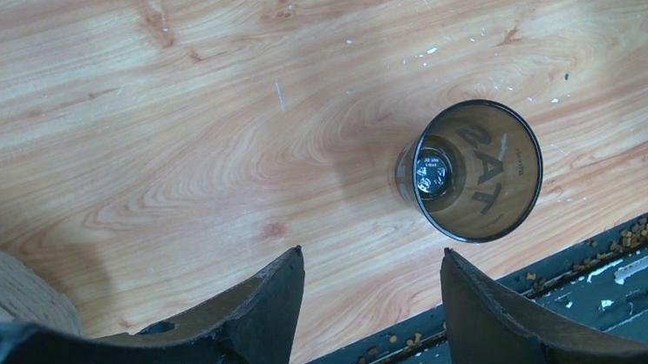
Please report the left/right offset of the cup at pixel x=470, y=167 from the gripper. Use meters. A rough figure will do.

0.08m right

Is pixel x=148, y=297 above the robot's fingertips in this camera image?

no

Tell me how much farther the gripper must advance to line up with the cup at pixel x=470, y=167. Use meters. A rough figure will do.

approximately 0.14m

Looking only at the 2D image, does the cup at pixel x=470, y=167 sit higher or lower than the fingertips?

higher

